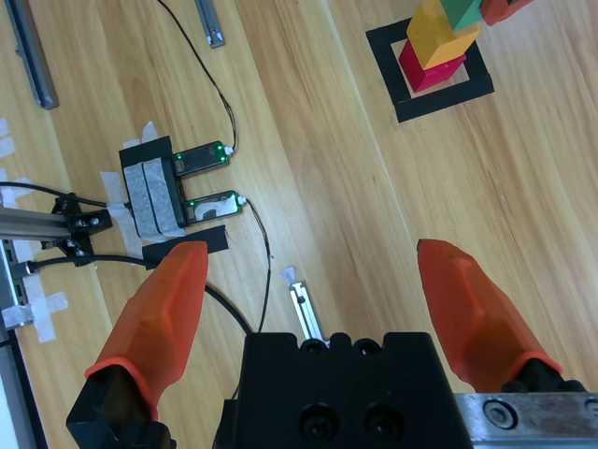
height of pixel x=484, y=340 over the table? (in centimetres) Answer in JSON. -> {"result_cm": 26.6}
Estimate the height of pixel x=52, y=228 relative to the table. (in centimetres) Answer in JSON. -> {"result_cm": 4.7}
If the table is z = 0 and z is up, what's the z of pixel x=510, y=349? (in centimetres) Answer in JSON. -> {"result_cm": 27.3}
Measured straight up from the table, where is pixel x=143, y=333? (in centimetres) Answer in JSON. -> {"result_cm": 27.7}
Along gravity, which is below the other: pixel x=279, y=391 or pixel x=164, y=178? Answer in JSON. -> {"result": "pixel x=164, y=178"}
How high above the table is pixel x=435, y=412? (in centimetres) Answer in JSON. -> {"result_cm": 29.9}
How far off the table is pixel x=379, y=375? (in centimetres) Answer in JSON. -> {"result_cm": 29.3}
